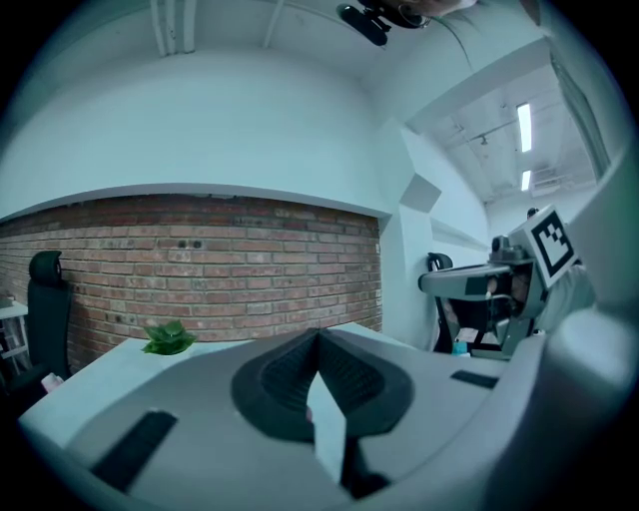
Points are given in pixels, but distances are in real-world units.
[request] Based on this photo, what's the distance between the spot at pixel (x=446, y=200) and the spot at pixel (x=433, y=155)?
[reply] 68.8 centimeters
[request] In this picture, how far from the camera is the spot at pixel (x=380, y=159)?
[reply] 91.6 centimeters
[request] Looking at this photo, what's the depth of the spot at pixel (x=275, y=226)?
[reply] 71.1 centimeters
